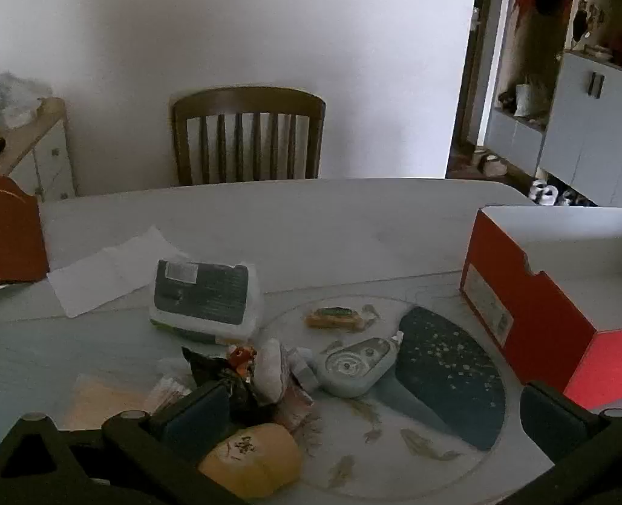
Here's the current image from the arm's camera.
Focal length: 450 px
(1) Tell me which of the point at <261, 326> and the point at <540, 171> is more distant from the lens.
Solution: The point at <540, 171>.
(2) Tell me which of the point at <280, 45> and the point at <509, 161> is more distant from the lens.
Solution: The point at <509, 161>.
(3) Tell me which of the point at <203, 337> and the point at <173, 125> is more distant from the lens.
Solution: The point at <173, 125>.
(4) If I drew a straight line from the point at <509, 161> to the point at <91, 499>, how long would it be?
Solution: 3.20 m.
